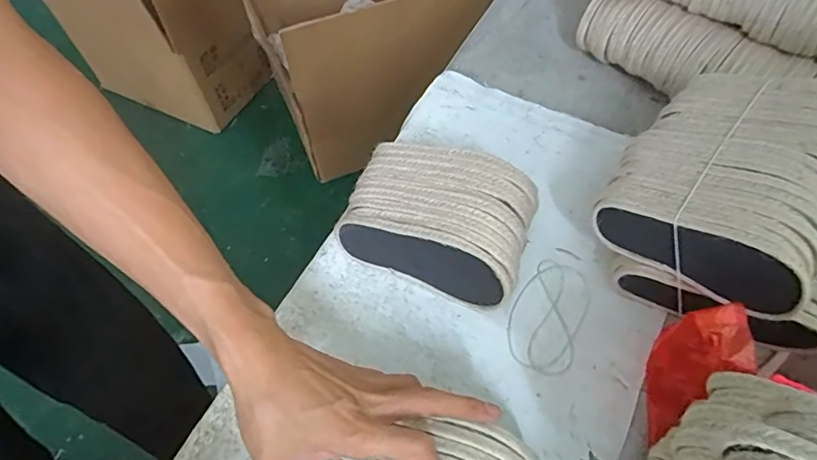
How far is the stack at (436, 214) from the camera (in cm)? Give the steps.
Edges: (358, 179), (525, 247)
Actual size ≈ 17.2 cm
Size in the image = √((525 − 358)² + (247 − 179)²) = 180 px
Focal length ≈ 530 px
Distance = focal length × actual size / size in the image = 530 × 17.2 / 180 = 50.6 cm
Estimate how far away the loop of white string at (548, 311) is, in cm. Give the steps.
Edges: (565, 264), (532, 370)
Actual size ≈ 10.1 cm
Size in the image = √((565 − 532)² + (370 − 264)²) = 111 px
Distance = focal length × actual size / size in the image = 530 × 10.1 / 111 = 48.2 cm
